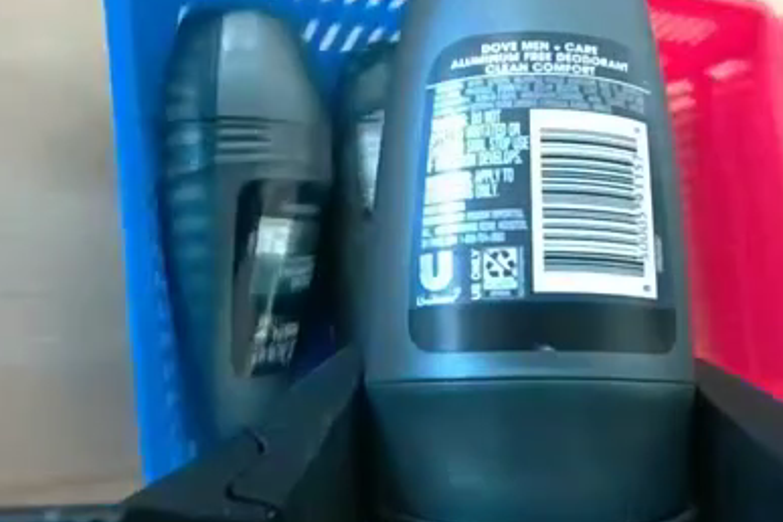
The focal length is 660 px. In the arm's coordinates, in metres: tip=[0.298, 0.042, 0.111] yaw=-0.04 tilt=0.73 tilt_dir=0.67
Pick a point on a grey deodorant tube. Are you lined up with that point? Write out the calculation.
Grey deodorant tube: at (533, 235)
Where the gripper would land, going straight down: (318, 355)
Gap right in the picture ≈ -0.019 m (measured in the arm's xy plane; from this camera angle, the point appears right of the landing spot)
Gap up in the picture ≈ 0.018 m
Picture right, in the arm's axes = (cos(yaw), sin(yaw)) = (cos(-0.04), sin(-0.04)) = (0.999, -0.040)
Picture up, in the arm's axes = (-sin(yaw), cos(yaw)) = (0.040, 0.999)
Move = gap right * picture right + gap up * picture up = -0.019 * (0.999, -0.040) + 0.018 * (0.040, 0.999) = (-0.018, 0.019) m
Goal = tip + move = (0.298, 0.042) + (-0.018, 0.019) = (0.280, 0.061) m
Length of the move = sqrt((-0.018)^2 + 0.019^2) = 0.026 m
Lined up (within 0.02 m)? 0.026 >= 0.02, so no
